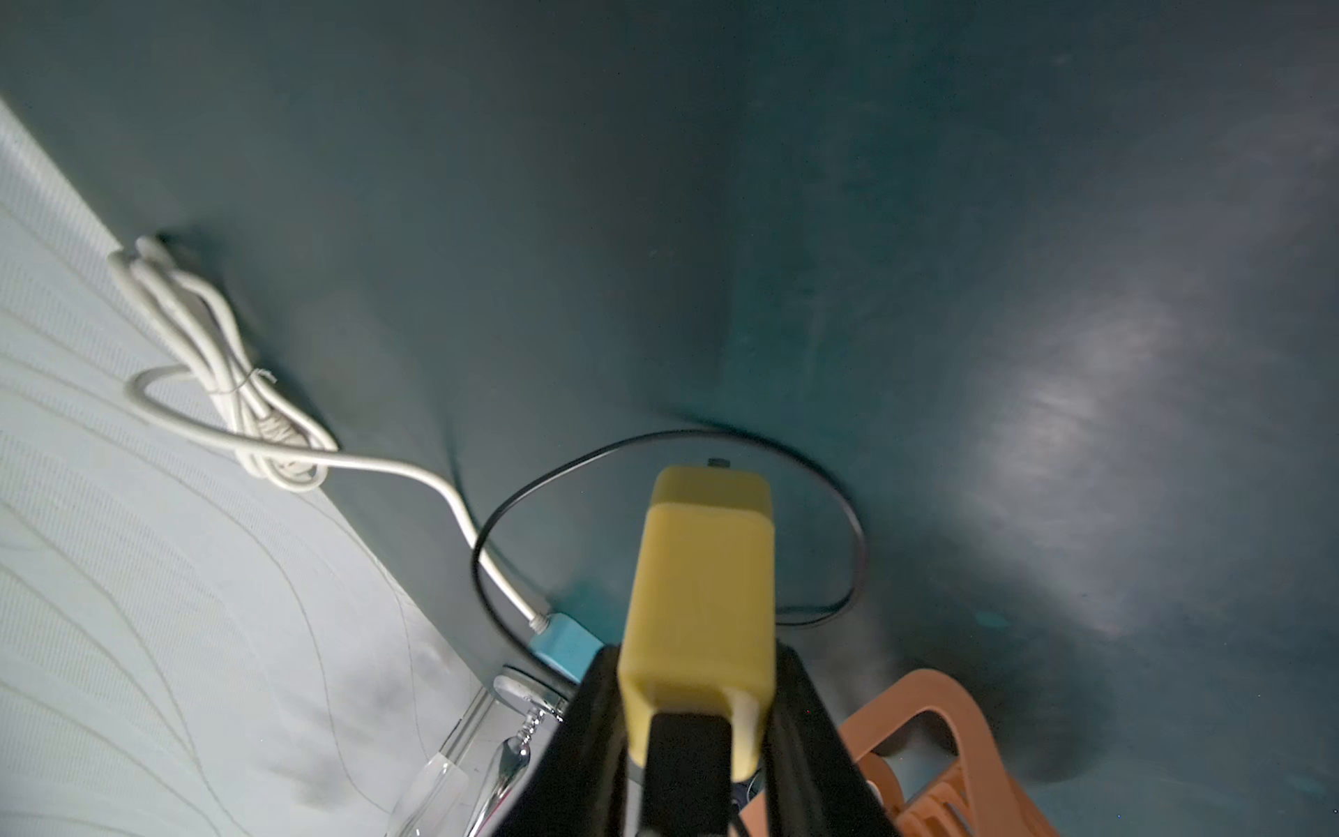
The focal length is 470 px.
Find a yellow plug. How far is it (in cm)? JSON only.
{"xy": [699, 637], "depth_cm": 7.5}
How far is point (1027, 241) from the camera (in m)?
0.09
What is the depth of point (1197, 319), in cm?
8.6
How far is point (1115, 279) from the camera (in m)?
0.09
